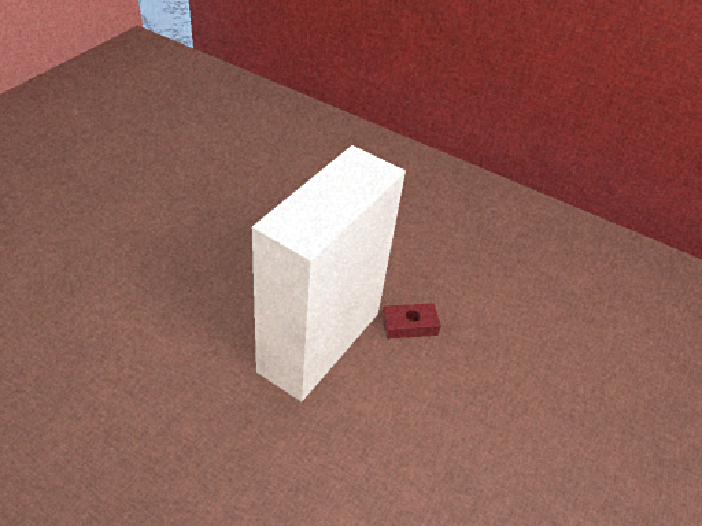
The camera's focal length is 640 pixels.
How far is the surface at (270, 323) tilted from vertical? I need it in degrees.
0
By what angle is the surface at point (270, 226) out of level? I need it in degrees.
1
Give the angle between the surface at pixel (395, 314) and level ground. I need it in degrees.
0
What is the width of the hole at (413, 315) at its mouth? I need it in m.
0.02
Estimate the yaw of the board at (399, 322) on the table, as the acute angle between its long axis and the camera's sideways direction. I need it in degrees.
9
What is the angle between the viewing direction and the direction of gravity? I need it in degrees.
44
